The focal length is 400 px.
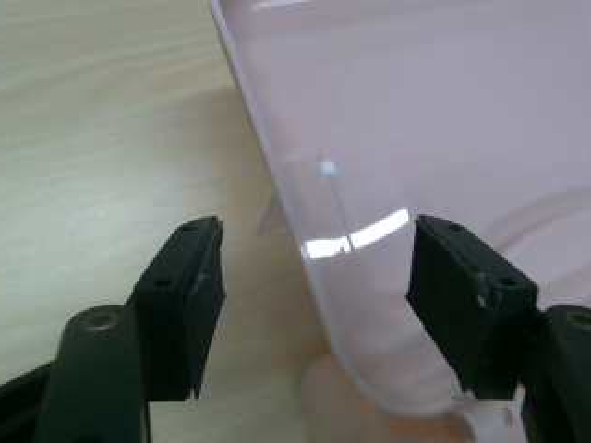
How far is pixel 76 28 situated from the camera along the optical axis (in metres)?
0.205

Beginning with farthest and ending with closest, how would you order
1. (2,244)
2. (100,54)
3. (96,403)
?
(100,54) → (2,244) → (96,403)

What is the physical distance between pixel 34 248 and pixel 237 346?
0.115 meters

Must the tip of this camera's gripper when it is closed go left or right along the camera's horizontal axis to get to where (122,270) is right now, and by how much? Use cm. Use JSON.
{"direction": "left", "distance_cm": 9.4}

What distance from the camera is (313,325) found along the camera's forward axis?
0.232m

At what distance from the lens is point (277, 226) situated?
0.756ft

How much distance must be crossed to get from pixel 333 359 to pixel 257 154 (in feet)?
0.410

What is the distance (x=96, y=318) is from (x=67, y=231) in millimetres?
156

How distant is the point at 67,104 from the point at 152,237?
0.081m

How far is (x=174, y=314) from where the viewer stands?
70 mm

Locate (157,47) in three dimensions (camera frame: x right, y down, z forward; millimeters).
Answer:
(-76, -96, 217)

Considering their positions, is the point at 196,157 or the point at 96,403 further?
the point at 196,157

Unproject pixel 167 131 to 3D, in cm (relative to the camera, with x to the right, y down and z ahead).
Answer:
(-7.0, -4.9, 21.5)

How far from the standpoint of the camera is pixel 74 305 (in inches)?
7.69

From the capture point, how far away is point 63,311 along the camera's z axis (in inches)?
7.63

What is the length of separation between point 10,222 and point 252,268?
0.404ft

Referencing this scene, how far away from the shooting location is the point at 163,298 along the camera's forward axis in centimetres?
6.9

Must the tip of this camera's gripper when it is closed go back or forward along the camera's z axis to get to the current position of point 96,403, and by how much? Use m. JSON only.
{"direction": "back", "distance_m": 0.065}

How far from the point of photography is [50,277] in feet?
0.634

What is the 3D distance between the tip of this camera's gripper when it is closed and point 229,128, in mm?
134

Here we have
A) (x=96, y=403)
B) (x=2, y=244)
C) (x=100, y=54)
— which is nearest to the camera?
(x=96, y=403)

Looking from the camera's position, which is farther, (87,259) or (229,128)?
(229,128)

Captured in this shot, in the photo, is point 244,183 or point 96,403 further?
point 244,183

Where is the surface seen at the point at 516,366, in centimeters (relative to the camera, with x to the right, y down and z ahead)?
(4.1, 2.7, 7.6)

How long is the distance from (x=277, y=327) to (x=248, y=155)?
99mm

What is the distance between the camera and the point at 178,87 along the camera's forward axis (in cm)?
21.9

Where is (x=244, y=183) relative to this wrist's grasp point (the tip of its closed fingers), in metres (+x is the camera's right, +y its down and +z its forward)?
(-0.034, -0.029, 0.112)
